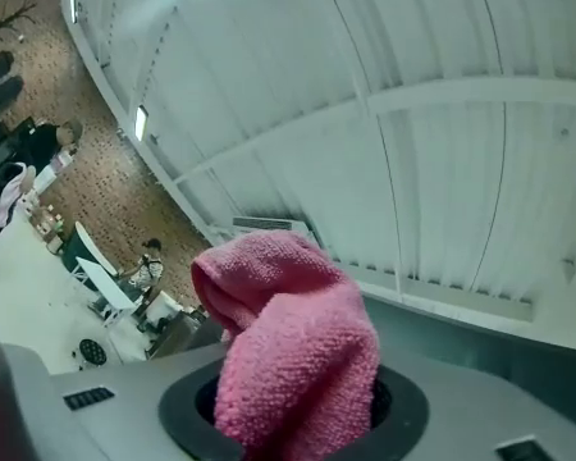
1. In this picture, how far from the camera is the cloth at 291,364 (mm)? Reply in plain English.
Looking through the camera, the cloth at 291,364 is about 58mm away.
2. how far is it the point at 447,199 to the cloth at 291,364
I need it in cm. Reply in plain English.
distance from the point at 447,199 to the cloth at 291,364 is roughly 150cm
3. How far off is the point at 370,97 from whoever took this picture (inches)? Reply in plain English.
The point at 370,97 is at a depth of 34in.
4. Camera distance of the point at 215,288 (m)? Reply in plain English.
In camera coordinates, the point at 215,288 has a depth of 0.10m.
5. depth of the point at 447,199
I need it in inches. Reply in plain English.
The point at 447,199 sits 42in from the camera.
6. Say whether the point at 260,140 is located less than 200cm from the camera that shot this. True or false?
true
